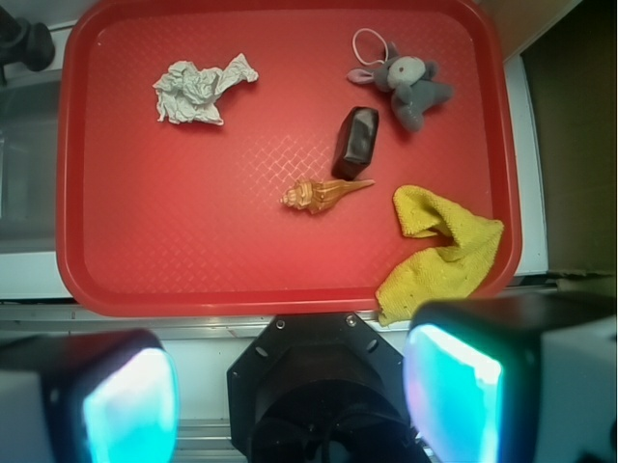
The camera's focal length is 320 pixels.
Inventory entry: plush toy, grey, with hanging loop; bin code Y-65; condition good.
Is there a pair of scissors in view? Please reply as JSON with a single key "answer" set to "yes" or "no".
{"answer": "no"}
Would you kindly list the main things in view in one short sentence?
There is a red tray with crumpled paper, a grey plush animal with a loop, a dark block-like object, a golden spiral shell and a yellow cloth.
Give me the depth of the red tray at (x=165, y=251).
277 millimeters.
At what distance from the camera does the brown seashell at (x=321, y=193) appear?
263 millimeters.
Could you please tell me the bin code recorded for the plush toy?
Y-65
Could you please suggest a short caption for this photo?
Assorted small items on a tray
